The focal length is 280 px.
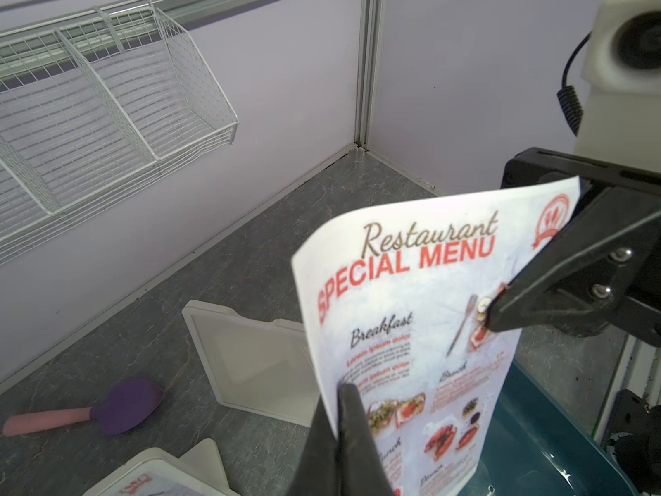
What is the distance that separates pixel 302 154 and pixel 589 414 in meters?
0.741

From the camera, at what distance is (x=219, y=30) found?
0.452 metres

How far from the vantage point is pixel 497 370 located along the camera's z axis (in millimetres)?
146

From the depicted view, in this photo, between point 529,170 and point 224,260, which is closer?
point 529,170

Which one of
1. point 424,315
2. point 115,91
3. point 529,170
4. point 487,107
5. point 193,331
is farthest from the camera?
point 487,107

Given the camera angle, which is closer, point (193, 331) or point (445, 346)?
point (445, 346)

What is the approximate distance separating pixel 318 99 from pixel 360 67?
0.147 metres

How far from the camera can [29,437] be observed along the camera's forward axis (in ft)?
1.419

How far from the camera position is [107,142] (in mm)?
426

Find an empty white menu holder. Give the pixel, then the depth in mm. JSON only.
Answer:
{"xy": [251, 360], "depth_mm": 352}

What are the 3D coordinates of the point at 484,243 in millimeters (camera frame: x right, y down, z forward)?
(57, -2, 102)

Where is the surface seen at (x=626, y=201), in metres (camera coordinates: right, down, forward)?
(0.119, -0.017, 0.110)

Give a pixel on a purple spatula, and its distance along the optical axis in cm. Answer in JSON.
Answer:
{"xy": [104, 411], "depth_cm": 44.4}

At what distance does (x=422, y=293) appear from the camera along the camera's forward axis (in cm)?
10.1

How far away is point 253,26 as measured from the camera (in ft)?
1.604

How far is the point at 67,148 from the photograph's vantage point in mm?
397

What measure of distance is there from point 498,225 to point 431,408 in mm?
85

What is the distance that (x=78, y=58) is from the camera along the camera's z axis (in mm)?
324

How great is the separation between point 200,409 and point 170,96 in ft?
1.568
